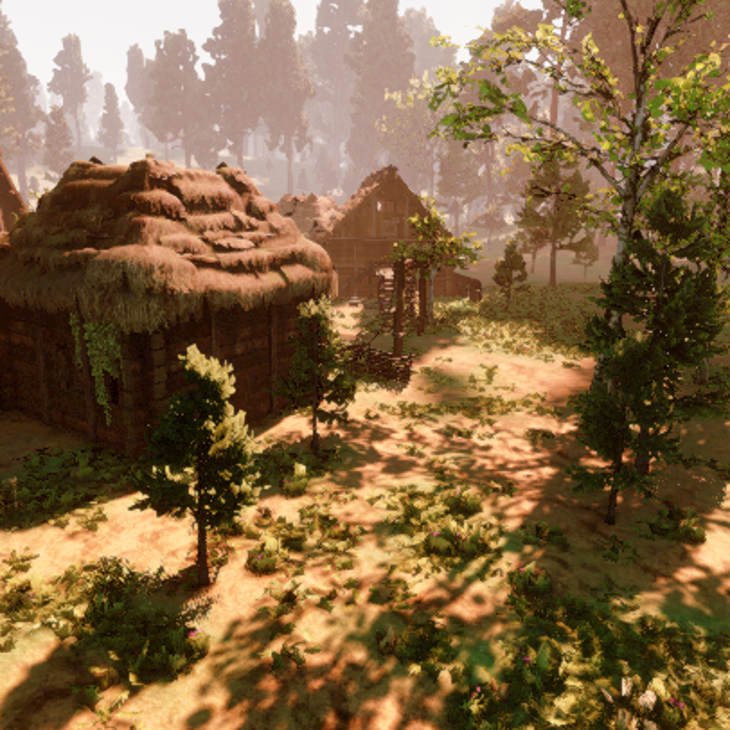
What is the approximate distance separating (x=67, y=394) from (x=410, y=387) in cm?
1003

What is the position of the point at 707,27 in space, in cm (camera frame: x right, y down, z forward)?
(2434, -2394, 3861)

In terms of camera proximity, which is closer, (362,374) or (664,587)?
(664,587)

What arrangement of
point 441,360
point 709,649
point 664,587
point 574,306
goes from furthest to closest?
1. point 574,306
2. point 441,360
3. point 664,587
4. point 709,649

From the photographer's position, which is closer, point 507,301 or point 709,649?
point 709,649

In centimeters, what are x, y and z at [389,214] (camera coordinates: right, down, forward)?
(160, -945, 3562)

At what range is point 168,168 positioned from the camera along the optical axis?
45.3 feet

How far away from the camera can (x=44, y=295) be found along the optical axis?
13.0 metres

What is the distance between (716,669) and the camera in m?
7.38

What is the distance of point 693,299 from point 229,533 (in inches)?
399

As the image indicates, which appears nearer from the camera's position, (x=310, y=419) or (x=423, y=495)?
(x=423, y=495)

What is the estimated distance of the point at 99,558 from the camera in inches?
383

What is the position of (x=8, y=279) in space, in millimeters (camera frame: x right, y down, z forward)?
(-8217, -2008, 13731)

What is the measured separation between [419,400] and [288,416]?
4.44 metres

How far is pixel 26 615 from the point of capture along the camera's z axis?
8.37 meters

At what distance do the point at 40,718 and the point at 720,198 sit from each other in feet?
65.2

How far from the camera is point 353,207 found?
3545cm

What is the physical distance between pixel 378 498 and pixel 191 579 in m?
3.99

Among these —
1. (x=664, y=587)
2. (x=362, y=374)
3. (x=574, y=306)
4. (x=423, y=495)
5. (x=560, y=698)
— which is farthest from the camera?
(x=574, y=306)

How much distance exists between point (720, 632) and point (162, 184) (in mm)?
13772

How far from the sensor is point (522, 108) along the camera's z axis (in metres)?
17.1

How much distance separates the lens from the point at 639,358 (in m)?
10.2

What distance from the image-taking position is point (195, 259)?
1286 centimetres
